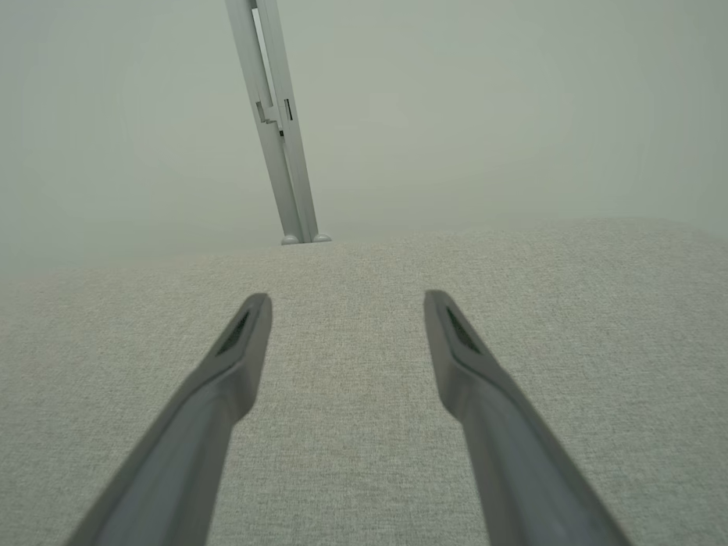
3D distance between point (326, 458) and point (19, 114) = 892 millimeters
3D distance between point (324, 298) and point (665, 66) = 657 millimeters
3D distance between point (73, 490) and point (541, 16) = 768 millimeters
